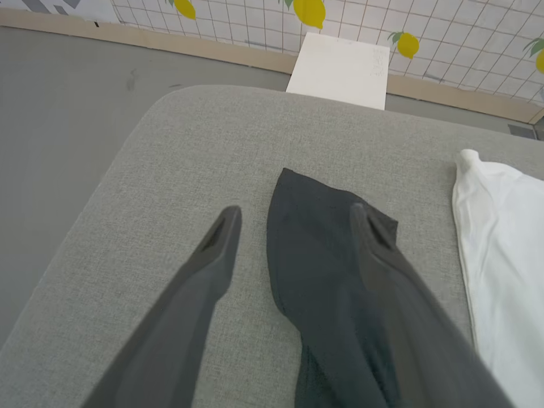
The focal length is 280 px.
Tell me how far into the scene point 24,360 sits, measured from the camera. Approximately 21.6 centimeters.
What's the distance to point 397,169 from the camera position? Approximately 26.5 centimeters.
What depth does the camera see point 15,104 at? Approximately 84.5 centimeters.
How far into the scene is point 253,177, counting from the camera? Approximately 26.9 centimeters.
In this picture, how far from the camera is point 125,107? Approximately 82.1 centimeters.
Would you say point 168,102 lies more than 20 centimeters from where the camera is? Yes.
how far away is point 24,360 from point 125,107 Approximately 76.8 centimeters.
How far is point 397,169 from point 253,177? Approximately 14.1 centimeters.
